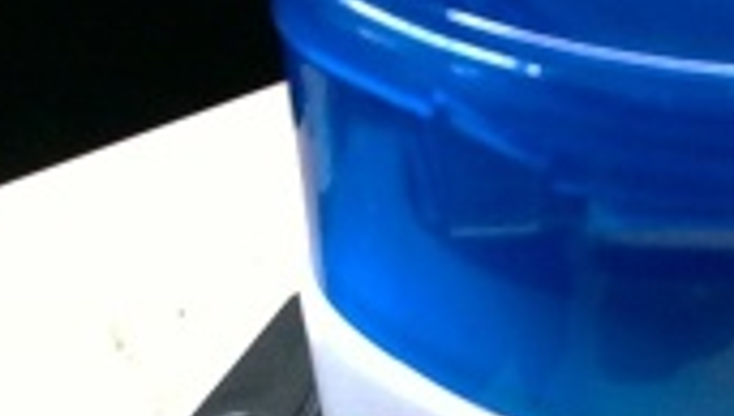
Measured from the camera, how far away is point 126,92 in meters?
0.819

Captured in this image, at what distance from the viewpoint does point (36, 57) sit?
2.518ft

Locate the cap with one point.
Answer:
(701, 139)

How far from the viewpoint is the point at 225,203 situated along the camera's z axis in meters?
0.422

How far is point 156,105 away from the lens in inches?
33.13

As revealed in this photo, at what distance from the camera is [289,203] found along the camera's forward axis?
41.7 centimetres

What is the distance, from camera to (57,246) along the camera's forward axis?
0.415 m

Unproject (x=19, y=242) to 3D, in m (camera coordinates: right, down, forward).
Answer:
(-0.139, 0.015, 0.420)

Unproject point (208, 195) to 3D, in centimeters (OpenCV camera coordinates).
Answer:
(-6.6, -0.5, 42.9)

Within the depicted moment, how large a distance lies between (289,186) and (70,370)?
11.9 cm

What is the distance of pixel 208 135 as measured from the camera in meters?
0.462

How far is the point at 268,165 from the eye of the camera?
0.439 metres
